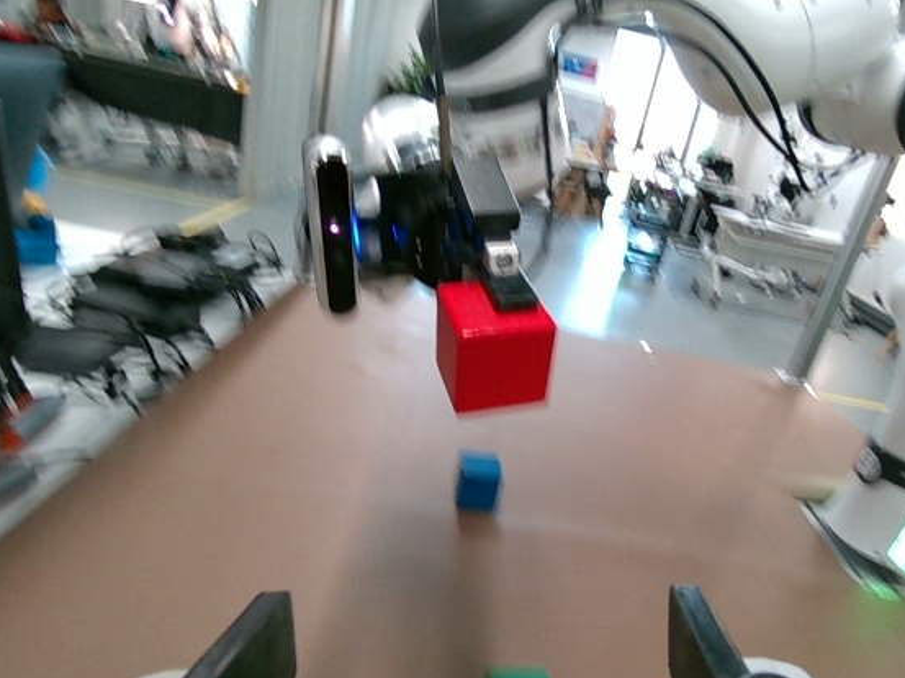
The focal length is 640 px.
Prompt: Pulled directly away from the camera, would the blue cube at (477, 480) lead the way ahead of the red block at (495, 344)?
(a) yes
(b) no
Response: (a)

Prompt: Suppose a depth sensor read the blue cube at (477, 480) as exactly as far away as the red block at (495, 344), and the reading for the red block at (495, 344) was accurate. Was the reading for the blue cube at (477, 480) too high or too low?
(a) too low
(b) too high
Response: (a)

